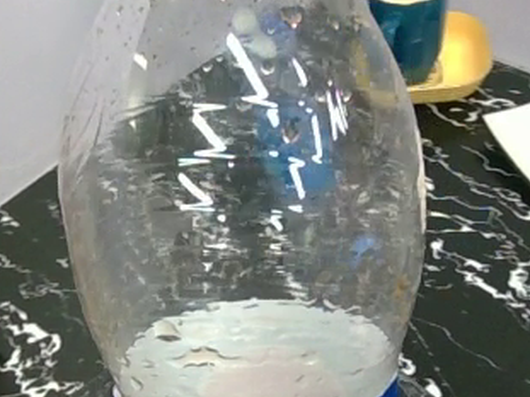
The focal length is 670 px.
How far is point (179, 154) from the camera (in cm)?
8.7
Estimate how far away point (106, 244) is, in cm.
9.4
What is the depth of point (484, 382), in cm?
53.1
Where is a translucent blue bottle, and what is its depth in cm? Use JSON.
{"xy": [242, 167], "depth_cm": 8.7}
